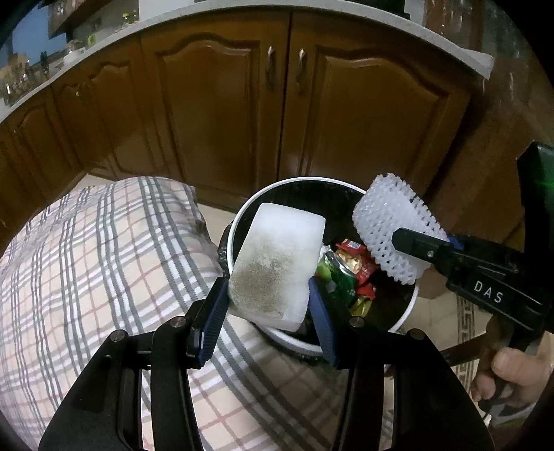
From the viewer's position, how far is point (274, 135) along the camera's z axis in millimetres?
546

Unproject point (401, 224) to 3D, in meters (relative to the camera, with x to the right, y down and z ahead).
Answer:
(0.109, -0.003, 0.149)

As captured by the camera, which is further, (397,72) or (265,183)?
(265,183)

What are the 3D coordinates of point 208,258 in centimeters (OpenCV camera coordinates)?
(-6.0, 3.2, 21.4)

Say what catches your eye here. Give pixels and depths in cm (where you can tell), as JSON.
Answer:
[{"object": "white foam block", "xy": [280, 263], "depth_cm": 12.2}, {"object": "plaid cloth", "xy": [86, 271], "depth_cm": 18.5}, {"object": "net", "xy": [391, 226]}, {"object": "bin", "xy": [297, 180], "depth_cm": 25.0}]

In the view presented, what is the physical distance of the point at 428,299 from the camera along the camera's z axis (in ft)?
2.176

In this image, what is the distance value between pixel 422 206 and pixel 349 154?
42.5cm

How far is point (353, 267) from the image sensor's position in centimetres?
26.8

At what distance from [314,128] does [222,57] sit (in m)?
0.304

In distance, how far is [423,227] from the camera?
0.451ft

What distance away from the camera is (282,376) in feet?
0.461

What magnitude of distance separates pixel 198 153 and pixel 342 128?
47.1 cm

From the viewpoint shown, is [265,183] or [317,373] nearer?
[317,373]

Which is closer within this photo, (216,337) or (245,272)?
(216,337)

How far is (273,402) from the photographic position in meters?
0.125

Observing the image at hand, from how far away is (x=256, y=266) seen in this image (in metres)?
0.119

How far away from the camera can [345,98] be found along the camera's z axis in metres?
0.407

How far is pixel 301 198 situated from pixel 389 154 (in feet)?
1.225
